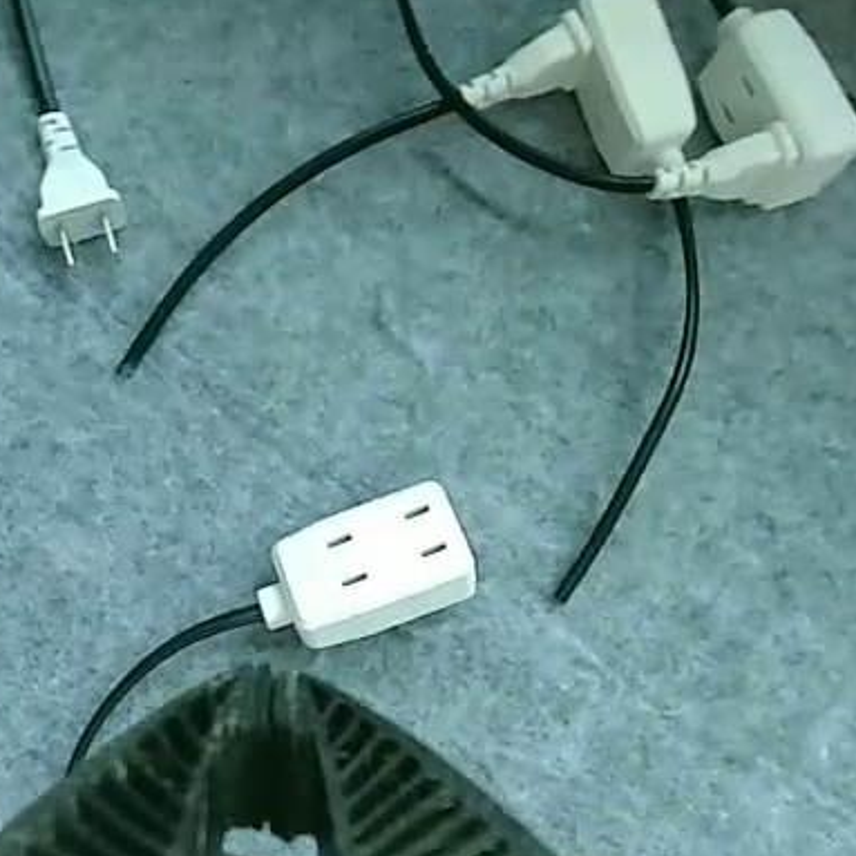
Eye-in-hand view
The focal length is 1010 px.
Between the loose plug seen at [81, 208] and the white triple outlet socket seen at [374, 564], what's the distance in centimetres? Just the number. Answer: 12.8
What's the biggest dimension of the white triple outlet socket seen at [374, 564] in centimetres? Just the number. Answer: 5.5
How wide is the white triple outlet socket seen at [374, 564] where the fingers would close on it in centimetres? Just the number. Answer: 3.2
What's the z-distance of the loose plug seen at [81, 208] from the camera in centimetres? Just the number. Answer: 27.9
